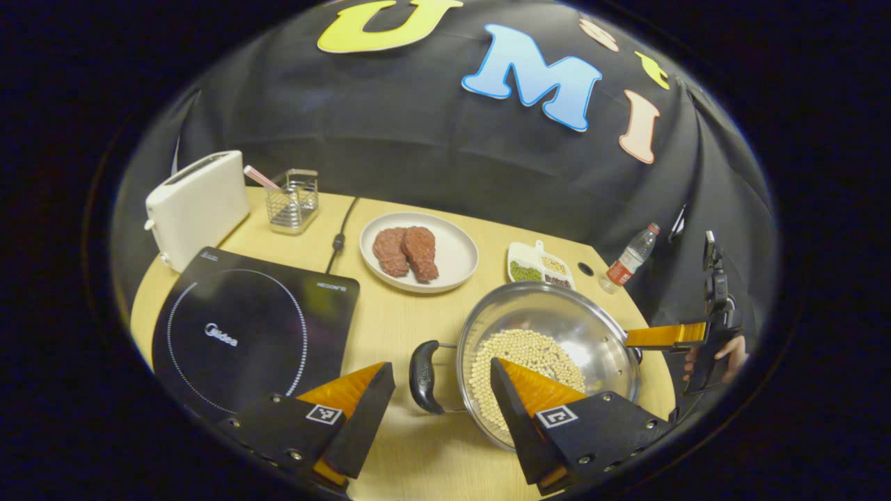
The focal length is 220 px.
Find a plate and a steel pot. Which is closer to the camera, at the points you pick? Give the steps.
Plate: pixel (456, 253), depth ≈ 42.9 cm
Steel pot: pixel (577, 326), depth ≈ 30.1 cm
Compare the depths: 30.1 < 42.9
Closer to the camera: steel pot
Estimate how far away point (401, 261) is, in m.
0.351
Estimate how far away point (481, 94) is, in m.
0.391
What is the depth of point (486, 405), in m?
0.191
